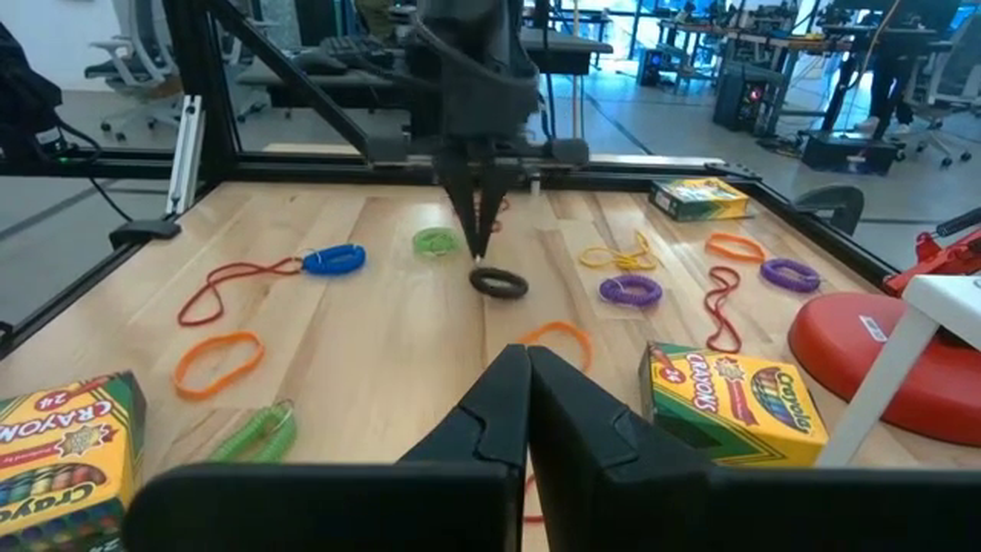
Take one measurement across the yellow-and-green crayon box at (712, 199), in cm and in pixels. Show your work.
True span ~ 11.8 cm
Endpoints: (649, 199), (748, 199)
Span in pixels = 748 - 649 = 99 px
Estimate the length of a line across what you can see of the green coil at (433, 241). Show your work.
True span ~ 4.6 cm
Endpoints: (413, 241), (457, 241)
Span in pixels = 457 - 413 = 44 px
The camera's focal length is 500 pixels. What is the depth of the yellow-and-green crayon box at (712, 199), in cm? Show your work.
Depth = focal length * true span / span in pixels = 500 * 11.8 / 99 = 59.6 cm
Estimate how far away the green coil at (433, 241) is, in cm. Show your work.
Depth = focal length * true span / span in pixels = 500 * 4.6 / 44 = 52.3 cm
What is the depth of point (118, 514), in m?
0.228
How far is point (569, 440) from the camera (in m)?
0.072
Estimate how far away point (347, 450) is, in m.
0.287
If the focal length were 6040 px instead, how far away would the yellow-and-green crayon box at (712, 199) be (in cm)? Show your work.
Depth = focal length * true span / span in pixels = 6040 * 11.8 / 99 = 719.9 cm
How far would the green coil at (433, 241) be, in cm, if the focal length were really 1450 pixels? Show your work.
Depth = focal length * true span / span in pixels = 1450 * 4.6 / 44 = 151.6 cm
